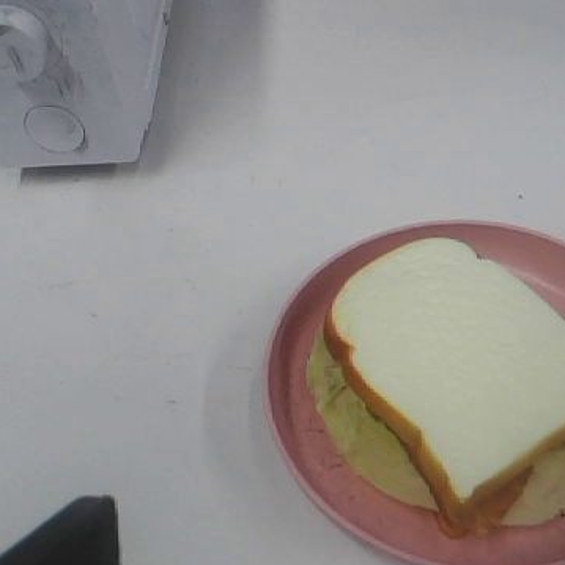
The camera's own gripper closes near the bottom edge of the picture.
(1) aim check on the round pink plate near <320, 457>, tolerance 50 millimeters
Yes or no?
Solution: no
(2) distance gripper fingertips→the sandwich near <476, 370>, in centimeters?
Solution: 25.7
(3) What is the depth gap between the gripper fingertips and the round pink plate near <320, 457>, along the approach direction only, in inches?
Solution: 9.9
